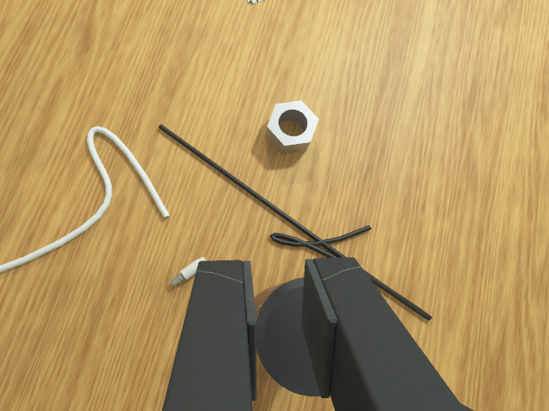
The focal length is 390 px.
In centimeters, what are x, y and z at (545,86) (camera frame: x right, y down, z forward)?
(25.5, -11.2, 38.5)

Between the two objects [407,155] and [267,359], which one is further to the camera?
[407,155]

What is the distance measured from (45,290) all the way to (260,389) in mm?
184

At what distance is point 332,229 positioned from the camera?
330 mm

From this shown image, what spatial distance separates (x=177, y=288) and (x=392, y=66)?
28.1cm

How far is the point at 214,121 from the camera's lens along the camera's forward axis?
343 mm

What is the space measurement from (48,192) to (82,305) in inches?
3.90

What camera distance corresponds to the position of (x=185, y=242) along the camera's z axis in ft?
1.031

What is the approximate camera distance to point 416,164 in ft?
1.156

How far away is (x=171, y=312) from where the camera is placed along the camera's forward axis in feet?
0.986

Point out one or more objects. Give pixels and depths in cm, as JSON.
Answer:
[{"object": "plug", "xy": [187, 271], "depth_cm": 30.1}, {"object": "nut", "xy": [296, 116], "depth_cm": 34.0}, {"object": "can", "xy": [285, 337], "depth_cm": 17.7}]

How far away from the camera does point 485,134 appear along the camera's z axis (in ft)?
1.203

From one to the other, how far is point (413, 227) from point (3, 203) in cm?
34.3

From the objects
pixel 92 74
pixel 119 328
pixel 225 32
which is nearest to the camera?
pixel 119 328

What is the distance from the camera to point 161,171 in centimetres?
32.6

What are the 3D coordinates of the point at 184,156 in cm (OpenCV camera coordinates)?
(-7.8, -4.3, 33.2)

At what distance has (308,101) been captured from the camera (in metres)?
0.357

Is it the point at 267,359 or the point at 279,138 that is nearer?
the point at 267,359
